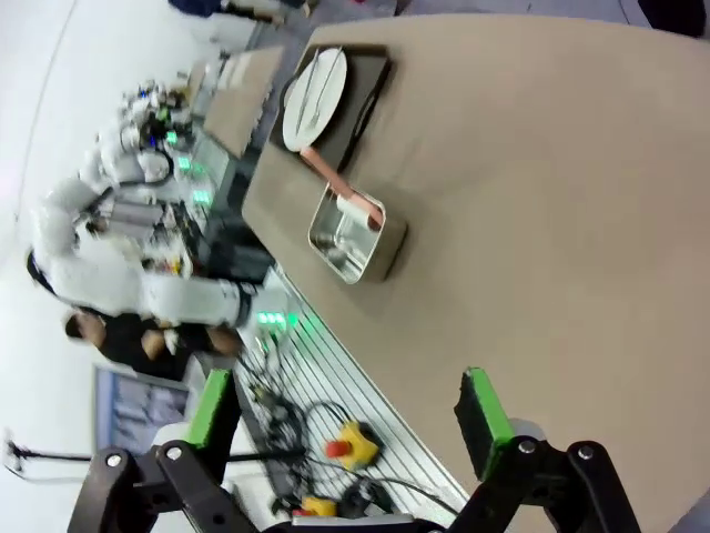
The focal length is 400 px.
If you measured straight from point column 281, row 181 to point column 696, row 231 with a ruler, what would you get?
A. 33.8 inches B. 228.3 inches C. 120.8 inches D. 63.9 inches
A. 33.8 inches
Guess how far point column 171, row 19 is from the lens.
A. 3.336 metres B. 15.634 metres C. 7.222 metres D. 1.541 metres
A. 3.336 metres
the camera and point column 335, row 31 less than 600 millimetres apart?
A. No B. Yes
A. No
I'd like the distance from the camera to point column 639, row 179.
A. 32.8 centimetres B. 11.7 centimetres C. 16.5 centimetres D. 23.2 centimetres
A. 32.8 centimetres
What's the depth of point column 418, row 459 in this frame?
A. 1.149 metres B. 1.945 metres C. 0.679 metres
C. 0.679 metres
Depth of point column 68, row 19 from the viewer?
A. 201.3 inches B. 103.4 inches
B. 103.4 inches
